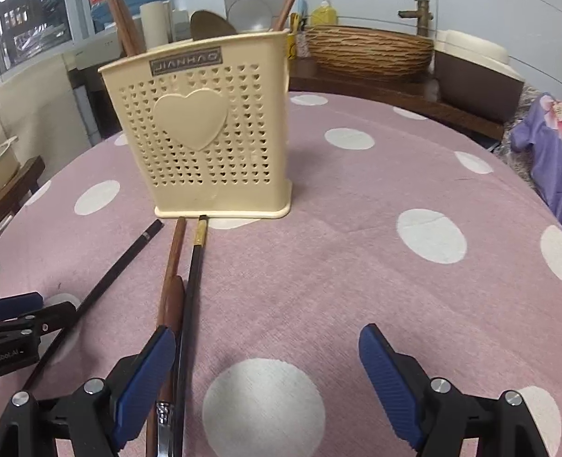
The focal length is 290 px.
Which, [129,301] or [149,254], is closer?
[129,301]

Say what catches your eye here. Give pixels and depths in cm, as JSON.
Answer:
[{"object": "cream utensil holder", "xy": [203, 132], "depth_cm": 19.7}]

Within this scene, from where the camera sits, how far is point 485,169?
31.2cm

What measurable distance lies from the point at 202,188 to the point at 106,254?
111 millimetres

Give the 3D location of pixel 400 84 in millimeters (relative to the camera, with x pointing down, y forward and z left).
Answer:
(-384, 633, -317)

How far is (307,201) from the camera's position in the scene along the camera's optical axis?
265 mm

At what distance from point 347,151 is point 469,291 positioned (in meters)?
0.222

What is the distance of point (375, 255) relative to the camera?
0.695ft

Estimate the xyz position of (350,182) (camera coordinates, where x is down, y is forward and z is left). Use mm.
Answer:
(-48, 287, -72)

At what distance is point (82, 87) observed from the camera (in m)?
0.763

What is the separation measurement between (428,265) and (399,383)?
15.2cm

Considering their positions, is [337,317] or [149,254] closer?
[337,317]

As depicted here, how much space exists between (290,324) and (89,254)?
0.662 ft

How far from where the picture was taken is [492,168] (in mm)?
316

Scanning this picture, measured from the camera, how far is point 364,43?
562mm

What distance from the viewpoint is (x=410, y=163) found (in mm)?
318

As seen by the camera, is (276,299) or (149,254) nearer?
(276,299)

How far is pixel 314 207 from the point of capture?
258mm
